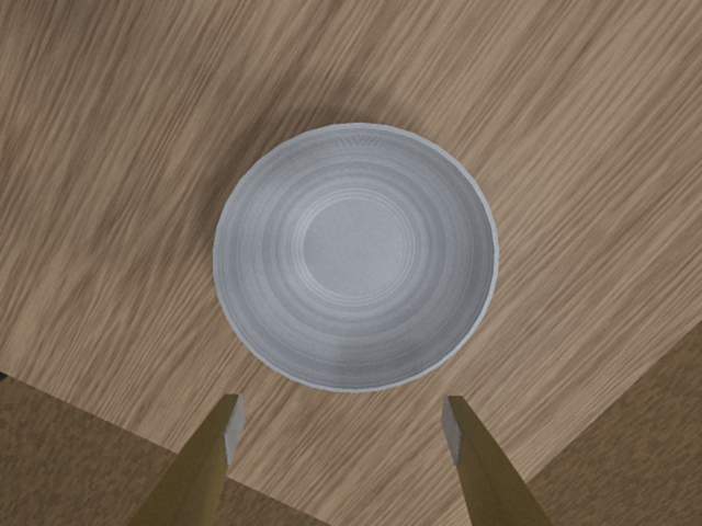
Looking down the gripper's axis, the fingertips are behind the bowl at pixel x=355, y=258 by 160 mm.
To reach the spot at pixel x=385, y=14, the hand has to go right.
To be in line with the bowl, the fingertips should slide 9 mm right.
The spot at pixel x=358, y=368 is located 139 mm from the end effector's fingertips.
